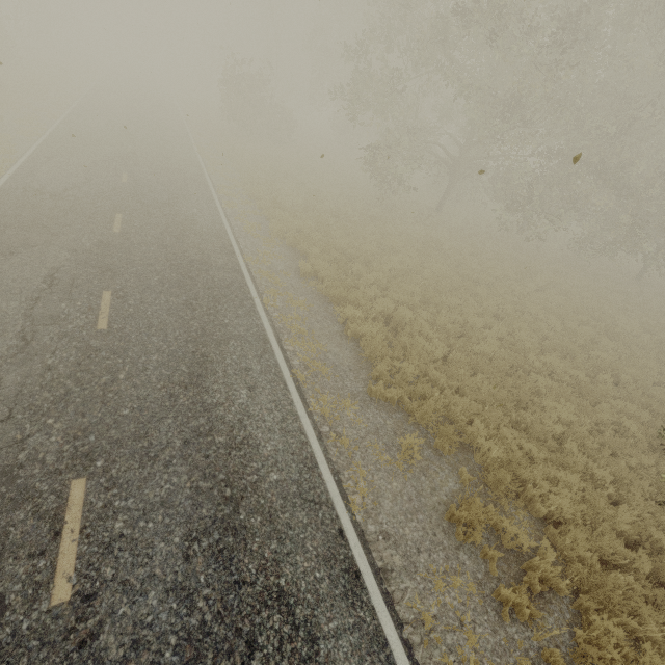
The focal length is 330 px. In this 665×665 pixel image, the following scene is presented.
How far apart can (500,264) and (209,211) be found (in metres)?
14.4

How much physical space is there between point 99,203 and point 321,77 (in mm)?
30041

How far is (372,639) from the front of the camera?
4.23 meters

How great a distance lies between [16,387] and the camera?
5660 millimetres

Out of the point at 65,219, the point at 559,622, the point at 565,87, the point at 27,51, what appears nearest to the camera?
the point at 559,622

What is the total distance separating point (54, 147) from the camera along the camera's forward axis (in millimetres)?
15531

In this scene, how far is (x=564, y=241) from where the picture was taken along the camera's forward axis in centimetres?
2464

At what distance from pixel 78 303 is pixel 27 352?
5.56ft

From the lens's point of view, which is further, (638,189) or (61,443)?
(638,189)

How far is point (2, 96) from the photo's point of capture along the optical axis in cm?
2011

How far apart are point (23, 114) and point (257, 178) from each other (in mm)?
14245

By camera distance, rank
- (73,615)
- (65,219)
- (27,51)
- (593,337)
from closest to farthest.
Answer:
(73,615)
(65,219)
(593,337)
(27,51)

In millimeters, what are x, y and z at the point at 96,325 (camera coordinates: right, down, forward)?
(-5104, -146, 7180)

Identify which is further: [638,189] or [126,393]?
[638,189]

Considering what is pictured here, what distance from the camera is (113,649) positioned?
356 centimetres

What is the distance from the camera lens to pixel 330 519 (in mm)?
5281

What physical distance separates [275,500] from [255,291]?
20.6 feet

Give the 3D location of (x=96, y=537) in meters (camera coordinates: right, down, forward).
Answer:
(-3.05, 2.64, 4.29)

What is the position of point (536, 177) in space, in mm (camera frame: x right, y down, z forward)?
(10756, -8183, 17516)

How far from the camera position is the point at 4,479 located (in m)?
4.56

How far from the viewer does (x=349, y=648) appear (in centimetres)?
409

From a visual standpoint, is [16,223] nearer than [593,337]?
Yes
